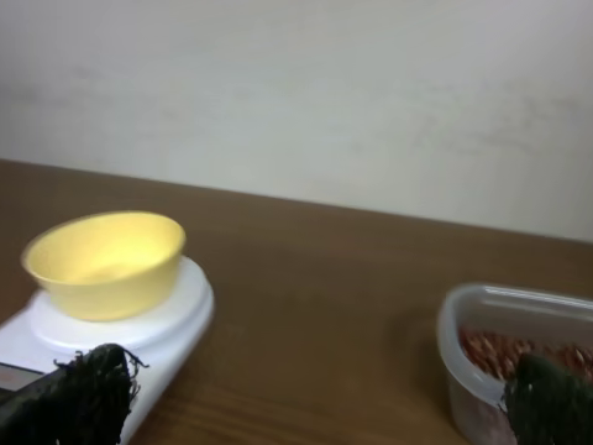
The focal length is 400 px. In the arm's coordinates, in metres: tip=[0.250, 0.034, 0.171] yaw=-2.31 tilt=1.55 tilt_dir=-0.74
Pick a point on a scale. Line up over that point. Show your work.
Scale: at (40, 338)
Spot straight below the gripper: below the image
Gap right in the image ≈ -0.213 m
Gap up in the image ≈ 0.163 m
Image right, in the arm's axes = (cos(yaw), sin(yaw)) = (cos(-2.31), sin(-2.31)) = (-0.674, -0.739)
Image up, in the arm's axes = (-sin(yaw), cos(yaw)) = (0.739, -0.674)
Move = gap right * image right + gap up * image up = -0.213 * (-0.674, -0.739) + 0.163 * (0.739, -0.674) = (0.264, 0.048) m
New position = tip + move = (0.250, 0.034) + (0.264, 0.048) = (0.514, 0.082) m
Length of the move = sqrt(0.264^2 + 0.048^2) = 0.268 m
Lined up before moving (within 0.02 m)? 0.268 >= 0.02, so no
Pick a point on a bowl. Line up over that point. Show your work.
Bowl: at (100, 260)
Spot straight below the gripper: below the image
Gap right in the image ≈ -0.208 m
Gap up in the image ≈ 0.254 m
Image right, in the arm's axes = (cos(yaw), sin(yaw)) = (cos(-2.31), sin(-2.31)) = (-0.674, -0.739)
Image up, in the arm's axes = (-sin(yaw), cos(yaw)) = (0.739, -0.674)
Move = gap right * image right + gap up * image up = -0.208 * (-0.674, -0.739) + 0.254 * (0.739, -0.674) = (0.328, -0.017) m
New position = tip + move = (0.250, 0.034) + (0.328, -0.017) = (0.578, 0.017) m
Length of the move = sqrt(0.328^2 + (-0.017)^2) = 0.328 m
Lined up before moving (within 0.02 m)? 0.328 >= 0.02, so no
